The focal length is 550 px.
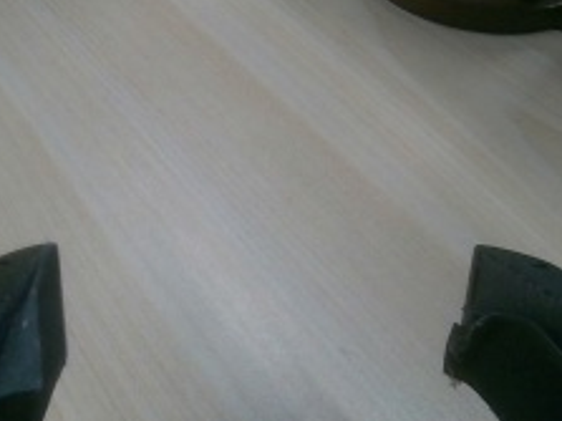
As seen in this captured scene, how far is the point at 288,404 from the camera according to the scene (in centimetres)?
14.0

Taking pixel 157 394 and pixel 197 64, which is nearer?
pixel 157 394

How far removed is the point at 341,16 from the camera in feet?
0.780

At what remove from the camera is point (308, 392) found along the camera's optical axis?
0.468 feet

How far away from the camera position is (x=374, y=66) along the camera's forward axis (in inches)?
8.66

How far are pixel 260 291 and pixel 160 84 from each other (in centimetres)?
9.4

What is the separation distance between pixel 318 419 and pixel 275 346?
2.2 cm

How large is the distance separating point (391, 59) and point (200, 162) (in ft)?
0.296

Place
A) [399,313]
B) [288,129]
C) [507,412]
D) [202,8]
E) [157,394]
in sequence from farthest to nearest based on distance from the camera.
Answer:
[202,8], [288,129], [399,313], [157,394], [507,412]

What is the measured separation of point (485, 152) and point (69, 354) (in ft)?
0.492

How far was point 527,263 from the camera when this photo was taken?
0.300 ft

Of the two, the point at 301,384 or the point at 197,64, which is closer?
the point at 301,384

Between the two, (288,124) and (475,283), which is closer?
(475,283)

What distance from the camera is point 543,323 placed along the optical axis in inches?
3.23

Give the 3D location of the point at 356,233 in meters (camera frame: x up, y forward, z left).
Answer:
(-0.007, 0.173, -0.023)

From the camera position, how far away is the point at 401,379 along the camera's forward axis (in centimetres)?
14.7

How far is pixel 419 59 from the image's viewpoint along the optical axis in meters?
0.224

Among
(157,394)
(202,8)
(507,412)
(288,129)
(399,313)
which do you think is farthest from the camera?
(202,8)

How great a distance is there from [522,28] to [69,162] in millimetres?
185

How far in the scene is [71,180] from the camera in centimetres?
17.6

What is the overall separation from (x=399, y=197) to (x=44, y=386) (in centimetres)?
13.1

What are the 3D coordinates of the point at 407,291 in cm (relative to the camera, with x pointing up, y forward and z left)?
(-2.3, 16.3, -3.6)

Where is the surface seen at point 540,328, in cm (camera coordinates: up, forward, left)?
(-1.7, 8.2, -3.6)
